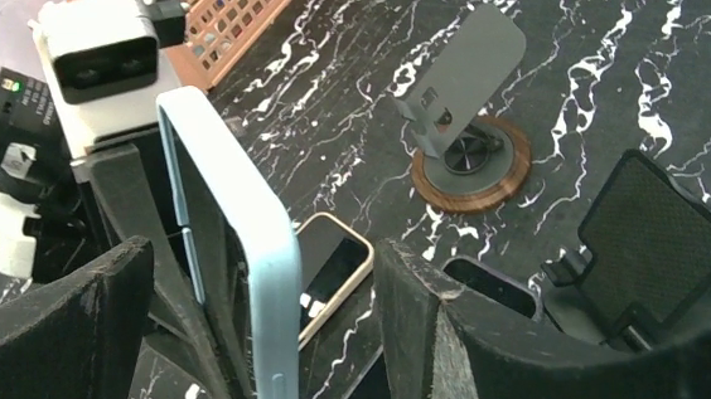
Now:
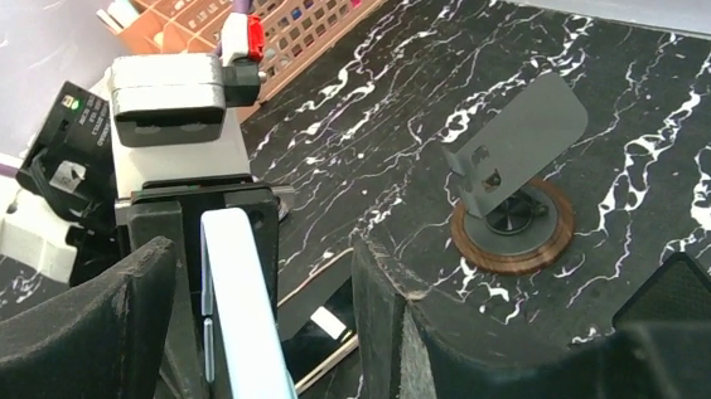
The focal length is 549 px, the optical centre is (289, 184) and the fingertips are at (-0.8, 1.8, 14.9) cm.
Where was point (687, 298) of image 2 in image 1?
[645, 193]
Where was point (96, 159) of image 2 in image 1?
[45, 138]
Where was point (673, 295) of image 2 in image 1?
[631, 193]
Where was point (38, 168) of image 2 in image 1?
out of view
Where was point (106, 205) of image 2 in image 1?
[61, 185]
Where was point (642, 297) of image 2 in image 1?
[602, 202]
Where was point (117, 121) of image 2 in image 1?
[56, 73]
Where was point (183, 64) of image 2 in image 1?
[106, 4]
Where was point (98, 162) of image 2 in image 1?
[48, 142]
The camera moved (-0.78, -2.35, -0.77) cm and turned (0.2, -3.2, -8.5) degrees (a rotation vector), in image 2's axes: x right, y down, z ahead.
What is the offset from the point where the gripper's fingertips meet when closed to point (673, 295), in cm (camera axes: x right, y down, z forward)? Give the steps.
Same point in image 1: (631, 193)
Lens distortion: small
With the camera's turn undone = (631, 193) rotated by (-0.2, 3.2, 8.5) degrees = (670, 250)
Parallax in y = 250 - 295 = -45 px
Pixels from centre = 250 - 184 = 66 px
Depth = (focal length * move down - pixels from centre * move ahead) / parallax = (549 * (-2.35) - 66 * (-0.77)) / (-45) = (-1290.15 - (-50.82)) / (-45) = -1239.33 / (-45) = 27.5 cm
Right of the camera ~ 19.5 cm
Down from the camera ~ 5.7 cm
From the fingertips = (right, down, depth) - fingertips = (19.5, 5.7, 27.5) - (-0.8, 1.8, 14.9) = (20.3, 3.9, 12.6) cm
If I closed now, would that point be between the fingertips? no
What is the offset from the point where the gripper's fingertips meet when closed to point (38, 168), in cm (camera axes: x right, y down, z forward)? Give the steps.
Same point in image 1: out of view, so can't triangulate
Depth by eye ~ 28.4 cm
Right of the camera = (x - centre x) * depth / focal length = (38 - 289) * 28.4 / 549 = -13.0 cm
Down from the camera = (y - centre y) * depth / focal length = (168 - 184) * 28.4 / 549 = -0.8 cm
From the fingertips = (right, down, depth) - fingertips = (-13.0, -0.8, 28.4) - (-0.8, 1.8, 14.9) = (-12.2, -2.6, 13.5) cm
If I closed now, would that point be between the fingertips? no
